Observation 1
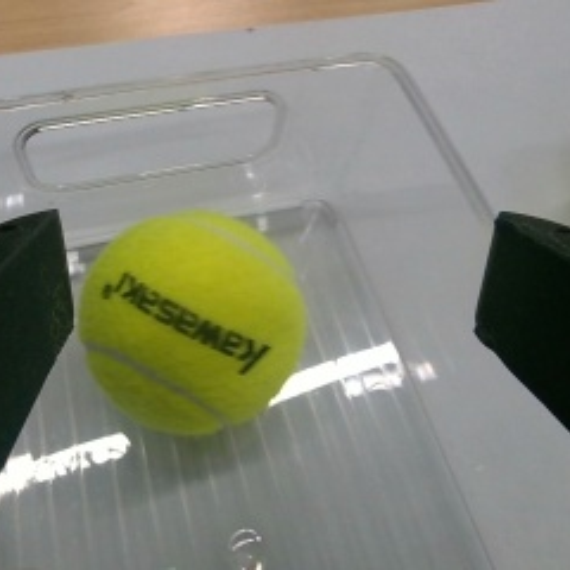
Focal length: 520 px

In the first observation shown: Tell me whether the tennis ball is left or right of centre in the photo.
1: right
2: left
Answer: 2
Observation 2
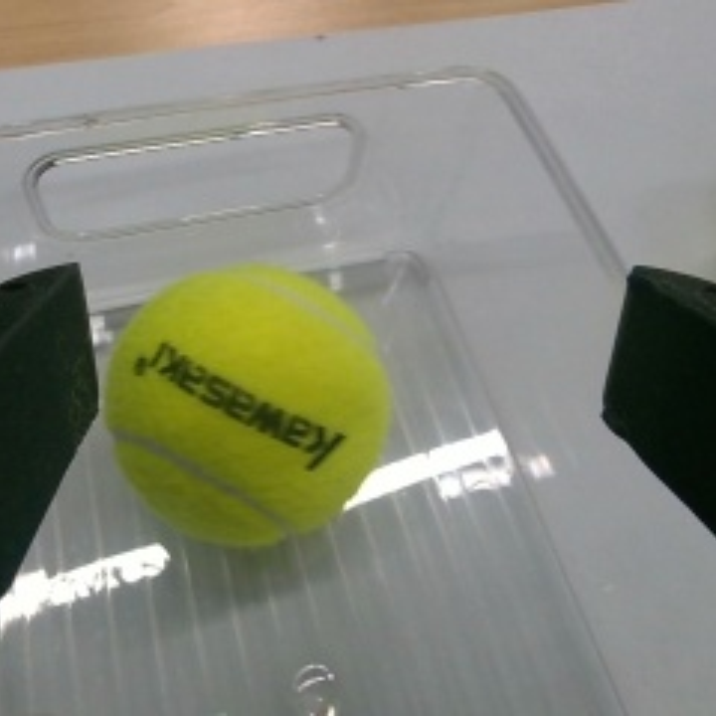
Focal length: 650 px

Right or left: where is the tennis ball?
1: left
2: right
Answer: 1
